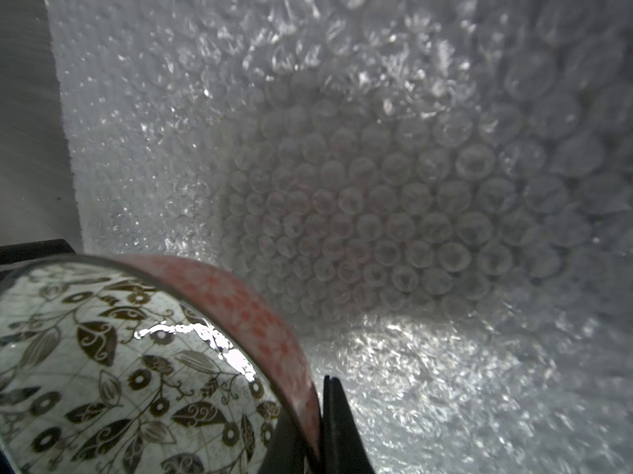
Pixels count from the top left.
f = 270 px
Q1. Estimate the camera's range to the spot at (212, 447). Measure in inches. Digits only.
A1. 4.5

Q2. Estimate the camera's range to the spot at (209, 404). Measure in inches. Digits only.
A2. 4.7

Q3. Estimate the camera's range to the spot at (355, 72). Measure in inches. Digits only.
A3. 3.2

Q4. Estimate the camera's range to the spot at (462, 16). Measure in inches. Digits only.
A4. 2.6

